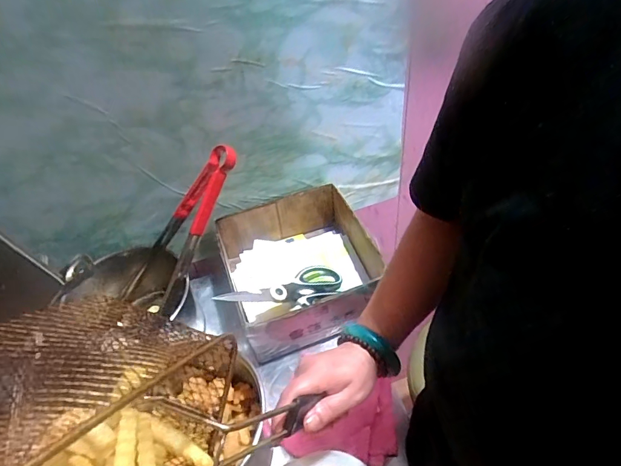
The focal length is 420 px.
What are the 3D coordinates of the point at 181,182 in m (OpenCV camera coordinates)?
(-0.186, -0.073, 0.606)

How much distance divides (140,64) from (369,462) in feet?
1.772

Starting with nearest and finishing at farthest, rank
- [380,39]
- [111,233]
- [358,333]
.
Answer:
[358,333] → [380,39] → [111,233]

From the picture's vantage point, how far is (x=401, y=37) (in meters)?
0.567

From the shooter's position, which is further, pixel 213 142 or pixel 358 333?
pixel 213 142

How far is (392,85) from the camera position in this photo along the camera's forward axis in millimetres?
612

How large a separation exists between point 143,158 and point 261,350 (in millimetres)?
306

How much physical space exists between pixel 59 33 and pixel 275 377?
487 mm

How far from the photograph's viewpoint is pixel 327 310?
0.559 metres

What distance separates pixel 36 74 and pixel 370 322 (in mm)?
452

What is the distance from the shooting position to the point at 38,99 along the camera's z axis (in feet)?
1.575

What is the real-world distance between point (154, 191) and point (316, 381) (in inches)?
14.86

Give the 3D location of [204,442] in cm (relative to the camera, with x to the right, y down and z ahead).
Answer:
(-7.5, 14.8, 29.6)

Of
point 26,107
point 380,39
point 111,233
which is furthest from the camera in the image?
point 111,233

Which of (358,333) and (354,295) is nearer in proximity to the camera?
(358,333)

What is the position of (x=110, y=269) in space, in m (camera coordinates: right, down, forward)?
(-0.297, 0.054, 0.624)

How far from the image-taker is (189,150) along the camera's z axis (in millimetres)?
584

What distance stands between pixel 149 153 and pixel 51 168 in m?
0.120

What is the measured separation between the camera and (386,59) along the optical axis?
0.581 metres

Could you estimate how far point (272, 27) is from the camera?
1.657 feet

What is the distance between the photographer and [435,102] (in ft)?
2.210

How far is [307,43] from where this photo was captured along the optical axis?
0.531 meters

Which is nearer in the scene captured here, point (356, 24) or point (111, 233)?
point (356, 24)
